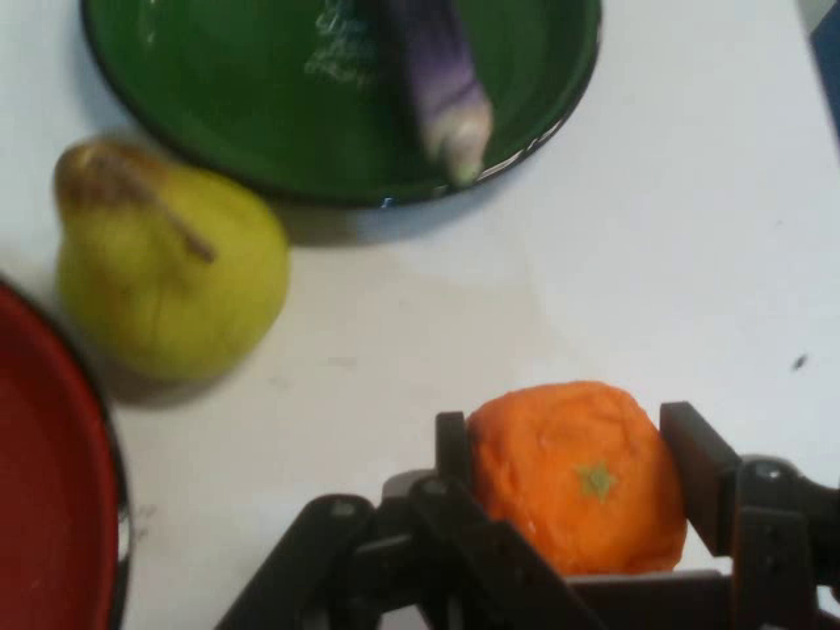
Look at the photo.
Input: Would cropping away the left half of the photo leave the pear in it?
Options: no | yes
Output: no
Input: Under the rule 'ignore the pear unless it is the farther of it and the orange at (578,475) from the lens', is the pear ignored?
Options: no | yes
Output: no
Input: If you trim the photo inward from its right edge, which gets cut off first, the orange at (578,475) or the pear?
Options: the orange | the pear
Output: the orange
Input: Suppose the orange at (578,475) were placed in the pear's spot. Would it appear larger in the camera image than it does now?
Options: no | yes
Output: no
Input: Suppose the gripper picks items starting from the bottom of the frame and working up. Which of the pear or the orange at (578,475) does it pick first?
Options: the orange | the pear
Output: the orange
